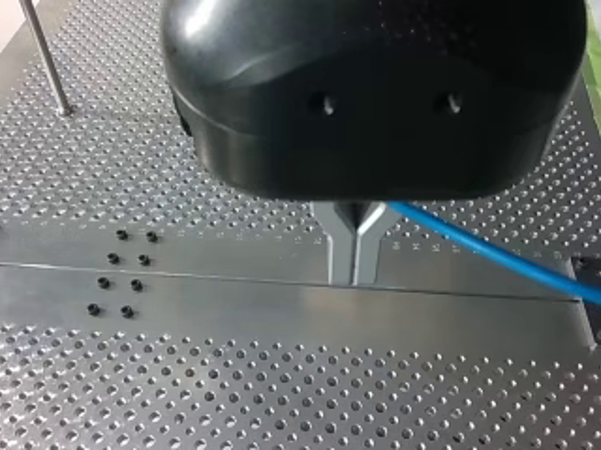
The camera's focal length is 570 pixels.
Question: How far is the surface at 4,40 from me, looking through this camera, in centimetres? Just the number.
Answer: 174.0

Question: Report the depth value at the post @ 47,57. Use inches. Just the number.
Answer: 25.9

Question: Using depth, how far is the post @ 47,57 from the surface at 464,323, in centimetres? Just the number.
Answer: 53.5

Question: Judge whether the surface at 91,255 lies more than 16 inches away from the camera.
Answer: Yes

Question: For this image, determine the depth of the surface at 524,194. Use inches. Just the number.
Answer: 24.6

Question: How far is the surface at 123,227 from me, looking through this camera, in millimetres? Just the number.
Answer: 587

